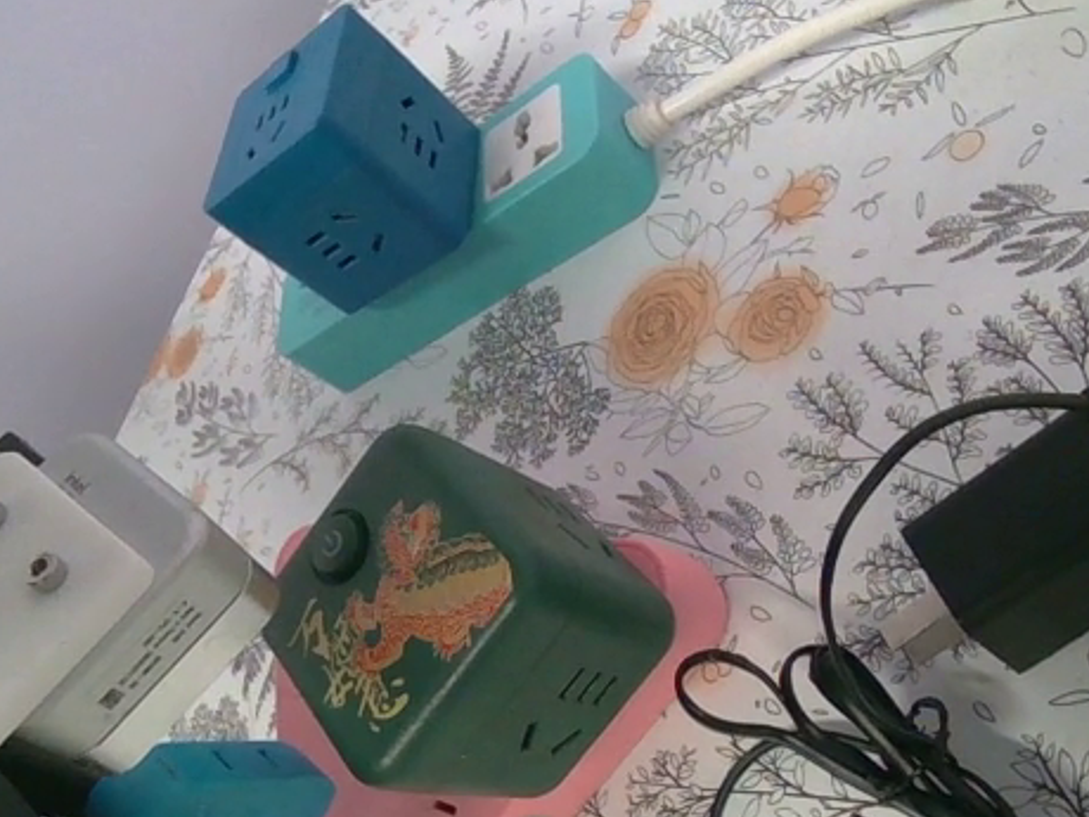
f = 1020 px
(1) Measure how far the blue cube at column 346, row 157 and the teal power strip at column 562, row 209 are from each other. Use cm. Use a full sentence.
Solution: distance from the blue cube at column 346, row 157 to the teal power strip at column 562, row 209 is roughly 6.9 cm
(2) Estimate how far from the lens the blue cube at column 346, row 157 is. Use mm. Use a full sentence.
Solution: The estimated depth of the blue cube at column 346, row 157 from the camera is 297 mm.
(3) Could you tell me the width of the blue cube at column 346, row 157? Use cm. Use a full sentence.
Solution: The blue cube at column 346, row 157 is approximately 8.2 cm in width.
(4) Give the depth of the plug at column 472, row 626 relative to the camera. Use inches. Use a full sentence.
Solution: The plug at column 472, row 626 sits 7.2 in from the camera.
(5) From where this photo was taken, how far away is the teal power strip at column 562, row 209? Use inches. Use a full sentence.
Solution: The teal power strip at column 562, row 209 has a depth from the camera of 12.9 in.
